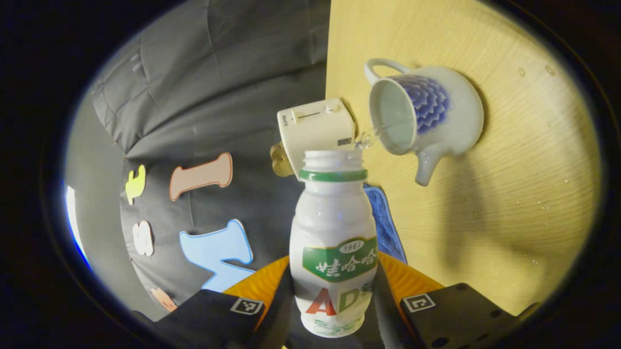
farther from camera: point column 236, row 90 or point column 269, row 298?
It would be point column 236, row 90.
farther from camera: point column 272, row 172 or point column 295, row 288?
It would be point column 272, row 172.
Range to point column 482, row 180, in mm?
Its depth is about 103 mm.
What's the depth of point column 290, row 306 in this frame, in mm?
It's roughly 85 mm from the lens.
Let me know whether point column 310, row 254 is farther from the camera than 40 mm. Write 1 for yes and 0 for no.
1
